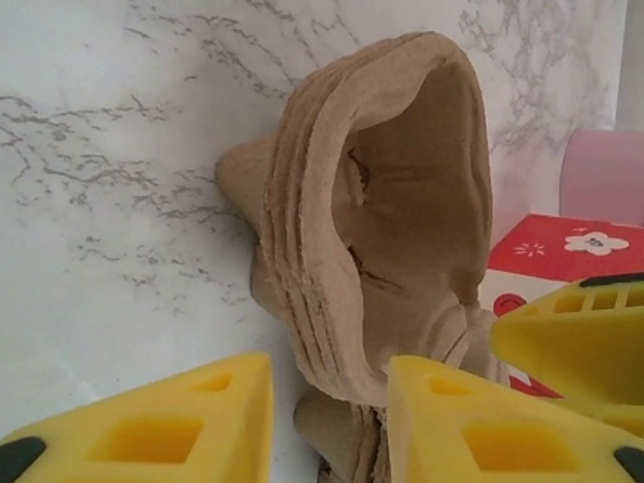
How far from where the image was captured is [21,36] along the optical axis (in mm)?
131

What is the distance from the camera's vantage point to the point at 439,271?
22.1cm

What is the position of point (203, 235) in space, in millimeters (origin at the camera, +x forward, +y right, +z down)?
(185, -37, -2)

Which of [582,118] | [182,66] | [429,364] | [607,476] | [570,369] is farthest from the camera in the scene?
[582,118]

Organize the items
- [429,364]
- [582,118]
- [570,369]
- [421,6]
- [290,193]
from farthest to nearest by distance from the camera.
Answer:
[582,118], [421,6], [570,369], [290,193], [429,364]

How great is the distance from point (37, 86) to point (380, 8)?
0.513 feet

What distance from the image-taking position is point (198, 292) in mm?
186

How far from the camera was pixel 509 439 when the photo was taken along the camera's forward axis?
7.2 centimetres

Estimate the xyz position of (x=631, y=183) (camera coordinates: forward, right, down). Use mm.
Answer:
(472, 255, -48)

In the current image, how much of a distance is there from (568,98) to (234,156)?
1.339 feet

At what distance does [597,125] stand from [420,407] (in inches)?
23.57

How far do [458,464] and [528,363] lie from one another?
160 mm

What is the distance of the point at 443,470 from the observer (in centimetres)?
6.2

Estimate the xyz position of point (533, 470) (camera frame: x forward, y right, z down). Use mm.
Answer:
(72, 25, 28)

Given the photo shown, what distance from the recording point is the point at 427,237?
22.6 centimetres

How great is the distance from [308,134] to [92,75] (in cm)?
5.9

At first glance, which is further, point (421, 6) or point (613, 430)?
point (421, 6)

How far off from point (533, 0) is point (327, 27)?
0.24m

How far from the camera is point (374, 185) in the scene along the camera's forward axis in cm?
22.4

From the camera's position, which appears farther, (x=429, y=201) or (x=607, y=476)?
(x=429, y=201)

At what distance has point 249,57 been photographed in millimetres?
188

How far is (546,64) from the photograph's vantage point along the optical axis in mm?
436
